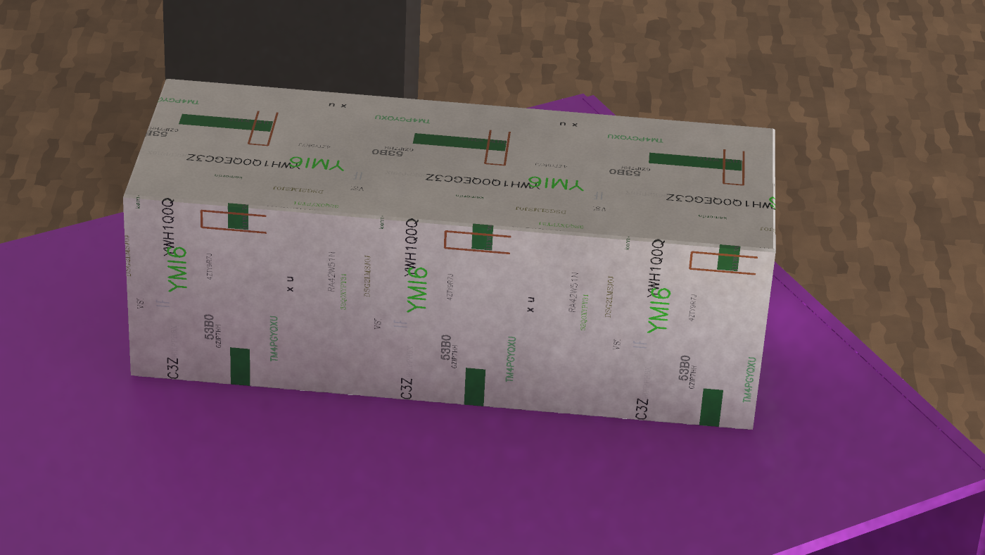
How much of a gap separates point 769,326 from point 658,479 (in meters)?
0.097

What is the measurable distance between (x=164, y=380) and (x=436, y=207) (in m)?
0.115

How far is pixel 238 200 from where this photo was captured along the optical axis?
841 mm

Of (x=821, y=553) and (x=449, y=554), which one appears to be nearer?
(x=449, y=554)

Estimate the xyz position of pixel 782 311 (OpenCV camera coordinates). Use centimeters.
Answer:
(10.2, 1.2, 93.0)

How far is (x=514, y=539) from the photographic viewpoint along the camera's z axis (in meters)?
0.823

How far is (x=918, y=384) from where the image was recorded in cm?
262.8

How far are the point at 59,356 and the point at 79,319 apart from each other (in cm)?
2.2

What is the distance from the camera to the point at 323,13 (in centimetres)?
251.9

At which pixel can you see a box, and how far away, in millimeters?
[452,253], 842 millimeters

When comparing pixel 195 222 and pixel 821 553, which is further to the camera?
pixel 821 553

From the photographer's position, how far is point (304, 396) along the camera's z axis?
0.878 metres

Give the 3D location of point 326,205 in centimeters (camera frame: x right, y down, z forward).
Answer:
(-5.3, -2.3, 84.1)

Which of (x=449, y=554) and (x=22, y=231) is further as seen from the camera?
(x=22, y=231)

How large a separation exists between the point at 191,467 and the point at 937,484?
0.794 feet

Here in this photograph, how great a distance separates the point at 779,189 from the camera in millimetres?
2909

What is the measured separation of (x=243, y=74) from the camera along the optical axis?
256.1 centimetres

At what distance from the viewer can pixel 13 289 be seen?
92.0 cm
